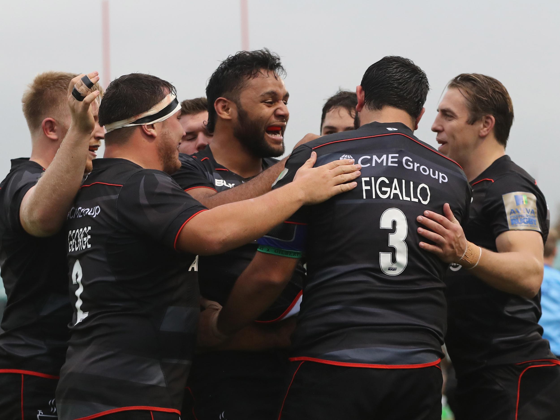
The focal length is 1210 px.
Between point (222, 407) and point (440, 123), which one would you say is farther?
point (440, 123)

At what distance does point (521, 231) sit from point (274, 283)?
6.28 feet

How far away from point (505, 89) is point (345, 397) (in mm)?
4172

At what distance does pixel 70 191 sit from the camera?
21.9ft

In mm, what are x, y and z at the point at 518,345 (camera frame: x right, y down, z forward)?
(1618, 919, 8211)

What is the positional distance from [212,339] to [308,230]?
1311 millimetres

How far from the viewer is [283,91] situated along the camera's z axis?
951 cm

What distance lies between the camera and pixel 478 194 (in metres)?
8.47

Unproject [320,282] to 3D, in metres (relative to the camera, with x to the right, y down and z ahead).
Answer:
(0.22, 0.38, 6.38)

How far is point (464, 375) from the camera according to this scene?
8.55 meters

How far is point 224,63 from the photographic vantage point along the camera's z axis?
9.75 metres

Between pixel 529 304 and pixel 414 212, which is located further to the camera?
pixel 529 304

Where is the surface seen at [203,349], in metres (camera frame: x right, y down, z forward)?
(-0.50, 0.91, 7.92)

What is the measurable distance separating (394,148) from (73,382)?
2088 mm

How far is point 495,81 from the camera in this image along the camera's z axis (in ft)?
30.7

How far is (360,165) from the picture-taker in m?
6.46

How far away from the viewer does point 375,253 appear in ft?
20.4

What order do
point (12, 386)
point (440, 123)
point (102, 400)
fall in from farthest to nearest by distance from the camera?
point (440, 123)
point (12, 386)
point (102, 400)

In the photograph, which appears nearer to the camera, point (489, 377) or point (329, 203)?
point (329, 203)

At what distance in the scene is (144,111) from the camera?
7.07m

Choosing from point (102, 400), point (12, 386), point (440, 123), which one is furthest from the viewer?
point (440, 123)

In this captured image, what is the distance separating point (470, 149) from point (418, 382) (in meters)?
3.35

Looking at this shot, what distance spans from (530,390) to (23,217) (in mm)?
3518
